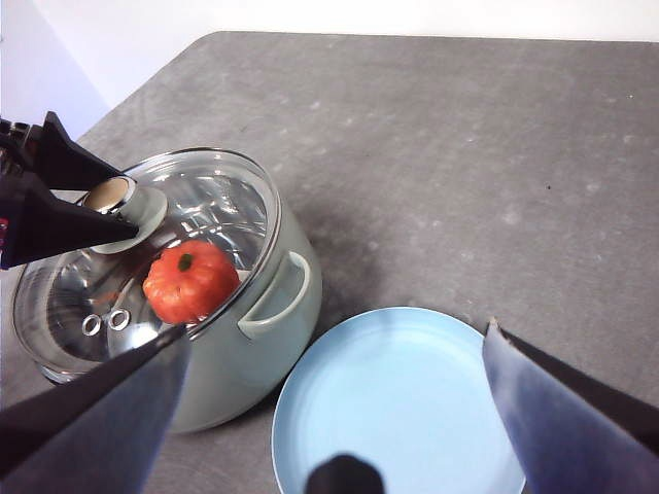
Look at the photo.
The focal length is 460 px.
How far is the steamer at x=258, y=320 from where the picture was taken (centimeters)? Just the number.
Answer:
34.7
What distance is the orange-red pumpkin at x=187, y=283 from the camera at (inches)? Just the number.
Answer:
15.8
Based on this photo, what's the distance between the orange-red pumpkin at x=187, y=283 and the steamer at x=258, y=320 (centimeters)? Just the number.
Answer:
9.1
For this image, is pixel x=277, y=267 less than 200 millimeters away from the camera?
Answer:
No
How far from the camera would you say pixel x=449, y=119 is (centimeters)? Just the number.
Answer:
61.1
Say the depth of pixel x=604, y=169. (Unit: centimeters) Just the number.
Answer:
49.1
